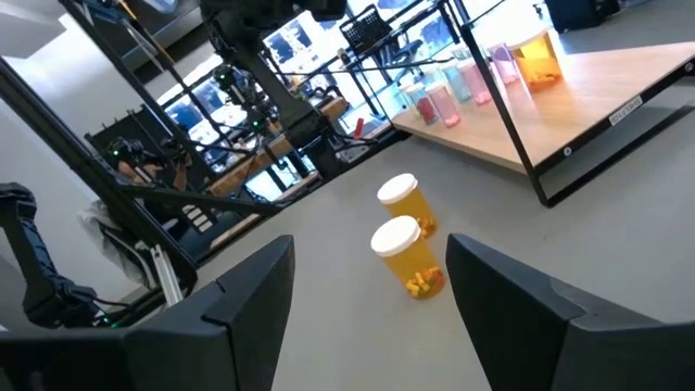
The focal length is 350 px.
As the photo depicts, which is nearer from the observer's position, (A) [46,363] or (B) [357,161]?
(A) [46,363]

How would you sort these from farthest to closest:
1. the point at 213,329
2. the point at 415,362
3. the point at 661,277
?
1. the point at 415,362
2. the point at 661,277
3. the point at 213,329

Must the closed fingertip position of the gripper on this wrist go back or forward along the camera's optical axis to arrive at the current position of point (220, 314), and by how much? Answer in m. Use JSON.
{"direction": "back", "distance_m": 0.047}

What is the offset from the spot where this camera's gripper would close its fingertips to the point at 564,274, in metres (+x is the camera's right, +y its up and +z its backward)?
(0.155, -0.043, -0.154)

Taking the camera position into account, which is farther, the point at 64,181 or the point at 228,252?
the point at 64,181

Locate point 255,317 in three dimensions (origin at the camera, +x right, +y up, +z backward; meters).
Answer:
(-0.018, -0.026, -0.073)

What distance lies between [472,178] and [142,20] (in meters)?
3.30

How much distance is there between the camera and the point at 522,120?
397 millimetres

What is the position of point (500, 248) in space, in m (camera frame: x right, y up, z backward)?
(0.143, -0.051, -0.324)

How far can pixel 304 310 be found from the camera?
17.06 inches

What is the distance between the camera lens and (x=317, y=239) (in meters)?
0.58

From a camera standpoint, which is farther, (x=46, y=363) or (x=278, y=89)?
(x=278, y=89)

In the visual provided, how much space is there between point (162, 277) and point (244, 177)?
1.14m

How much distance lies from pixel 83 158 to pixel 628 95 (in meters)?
0.84

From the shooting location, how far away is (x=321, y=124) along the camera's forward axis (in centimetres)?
68.7

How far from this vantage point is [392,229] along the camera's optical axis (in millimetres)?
323

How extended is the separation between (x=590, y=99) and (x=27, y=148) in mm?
3668

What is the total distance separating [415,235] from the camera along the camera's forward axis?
11.89 inches

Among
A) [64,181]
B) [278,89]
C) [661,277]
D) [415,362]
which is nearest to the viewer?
[661,277]

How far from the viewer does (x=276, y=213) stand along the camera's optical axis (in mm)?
821

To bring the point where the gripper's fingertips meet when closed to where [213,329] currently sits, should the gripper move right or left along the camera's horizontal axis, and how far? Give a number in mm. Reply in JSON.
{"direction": "left", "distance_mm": 32}

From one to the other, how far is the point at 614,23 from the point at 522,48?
3383mm

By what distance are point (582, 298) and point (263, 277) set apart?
6.3cm

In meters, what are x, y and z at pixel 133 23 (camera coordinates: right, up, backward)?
(-1.713, 1.368, -2.816)

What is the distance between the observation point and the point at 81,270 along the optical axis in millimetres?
2929

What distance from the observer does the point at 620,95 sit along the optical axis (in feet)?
1.06

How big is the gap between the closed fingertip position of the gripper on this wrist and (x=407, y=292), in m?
0.26
